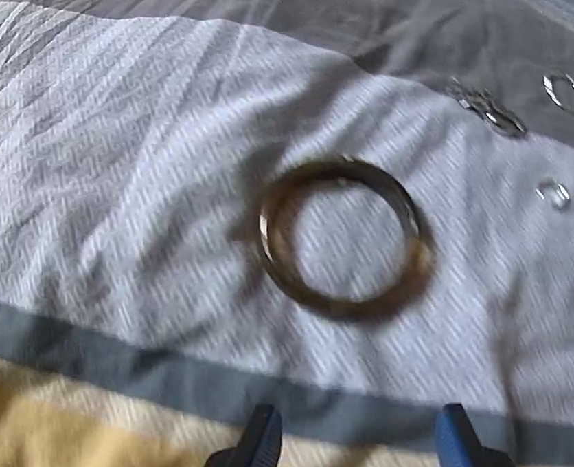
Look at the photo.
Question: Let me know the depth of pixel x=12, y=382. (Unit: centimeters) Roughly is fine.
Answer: ~15 centimeters

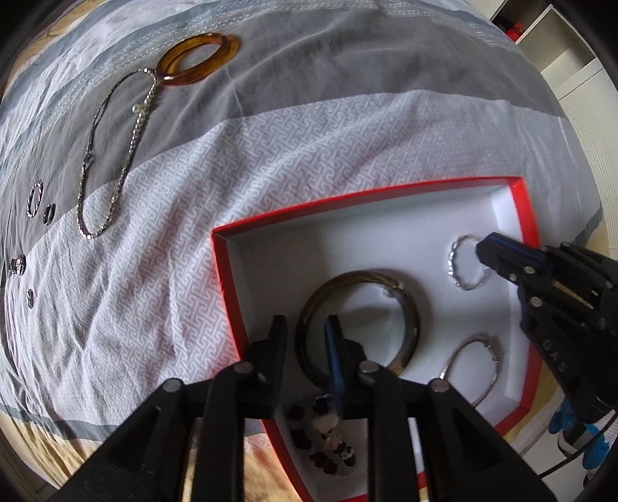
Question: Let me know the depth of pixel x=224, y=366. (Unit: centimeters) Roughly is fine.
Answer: ~12 centimeters

